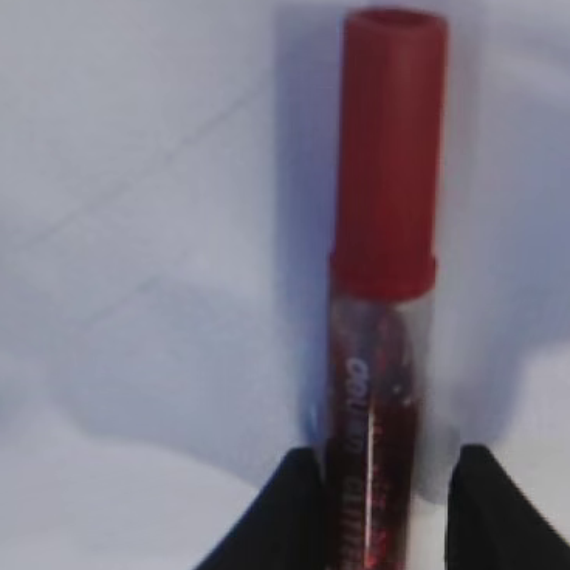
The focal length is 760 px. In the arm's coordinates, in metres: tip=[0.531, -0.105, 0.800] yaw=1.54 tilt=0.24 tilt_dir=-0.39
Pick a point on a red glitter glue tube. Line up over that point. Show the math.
Red glitter glue tube: pixel (378, 357)
Going straight down, the gripper lands at: (381, 470)
Offset right in the image ≈ -0.001 m
Offset up in the image ≈ 0.027 m
Image right, in the arm's axes = (cos(yaw), sin(yaw)) = (cos(1.54), sin(1.54)) = (0.031, 1.000)
Image up, in the arm's axes = (-sin(yaw), cos(yaw)) = (-1.000, 0.031)
Move = offset right * image right + offset up * image up = -0.001 * (0.031, 1.000) + 0.027 * (-1.000, 0.031) = (-0.027, 0.000) m
New position = tip + move = (0.531, -0.105) + (-0.027, 0.000) = (0.504, -0.105) m
Length of the move = sqrt((-0.027)^2 + 0.000^2) = 0.027 m
Already lined up (within 0.02 m)? 0.027 >= 0.02, so no
